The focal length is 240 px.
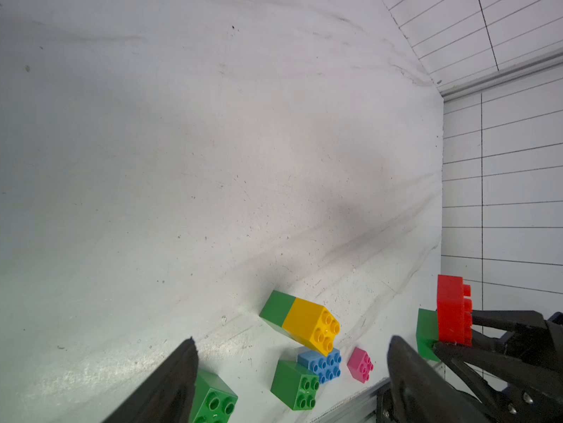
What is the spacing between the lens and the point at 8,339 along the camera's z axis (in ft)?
0.466

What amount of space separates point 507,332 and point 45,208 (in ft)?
1.251

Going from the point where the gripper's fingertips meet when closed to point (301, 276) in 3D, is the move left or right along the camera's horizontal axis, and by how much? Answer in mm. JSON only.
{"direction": "right", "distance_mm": 26}

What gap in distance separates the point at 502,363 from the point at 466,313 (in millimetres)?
42

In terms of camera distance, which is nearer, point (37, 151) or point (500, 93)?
point (37, 151)

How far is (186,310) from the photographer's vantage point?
0.689 feet

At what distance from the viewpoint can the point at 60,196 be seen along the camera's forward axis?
0.159 m

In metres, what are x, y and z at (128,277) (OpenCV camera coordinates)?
(-0.117, 0.047, 0.182)

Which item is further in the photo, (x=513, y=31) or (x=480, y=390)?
(x=513, y=31)

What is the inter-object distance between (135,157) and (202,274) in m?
0.109

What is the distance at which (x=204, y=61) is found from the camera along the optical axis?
0.748ft

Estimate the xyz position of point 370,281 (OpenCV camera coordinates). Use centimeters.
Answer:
(15.8, 11.6, 42.0)

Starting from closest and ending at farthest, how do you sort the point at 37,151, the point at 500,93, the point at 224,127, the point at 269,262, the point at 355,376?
the point at 355,376, the point at 37,151, the point at 224,127, the point at 269,262, the point at 500,93

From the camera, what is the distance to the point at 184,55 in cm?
21.5

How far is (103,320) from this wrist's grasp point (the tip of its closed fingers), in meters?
0.152

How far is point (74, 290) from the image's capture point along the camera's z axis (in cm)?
16.1

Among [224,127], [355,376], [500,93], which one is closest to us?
[355,376]

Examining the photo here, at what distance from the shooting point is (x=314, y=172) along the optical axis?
12.96 inches

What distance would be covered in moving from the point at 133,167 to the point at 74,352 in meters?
0.126

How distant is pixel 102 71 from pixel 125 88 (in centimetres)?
1.6

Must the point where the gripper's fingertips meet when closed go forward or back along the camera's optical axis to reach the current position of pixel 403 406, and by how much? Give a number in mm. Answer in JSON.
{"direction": "back", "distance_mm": 23}

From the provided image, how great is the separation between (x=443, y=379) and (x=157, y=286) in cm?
19.7

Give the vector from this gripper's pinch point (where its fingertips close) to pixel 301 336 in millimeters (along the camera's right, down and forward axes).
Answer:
(18, 56, 121)

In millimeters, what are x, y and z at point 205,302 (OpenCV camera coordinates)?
(-71, 80, 222)

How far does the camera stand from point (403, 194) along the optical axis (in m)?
0.523

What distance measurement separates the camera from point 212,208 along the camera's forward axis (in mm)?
229

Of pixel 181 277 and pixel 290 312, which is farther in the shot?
pixel 290 312
